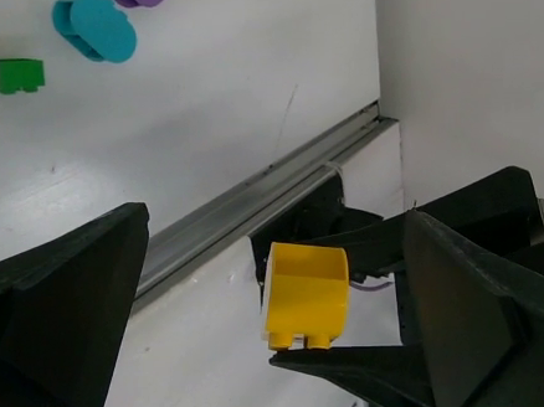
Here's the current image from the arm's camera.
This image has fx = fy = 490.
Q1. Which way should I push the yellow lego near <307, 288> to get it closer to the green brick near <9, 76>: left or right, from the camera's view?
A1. Left.

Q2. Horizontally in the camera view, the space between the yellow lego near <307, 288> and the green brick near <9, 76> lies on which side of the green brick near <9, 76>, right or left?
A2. Right.

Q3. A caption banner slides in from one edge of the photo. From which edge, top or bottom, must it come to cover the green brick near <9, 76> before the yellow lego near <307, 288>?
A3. Top.

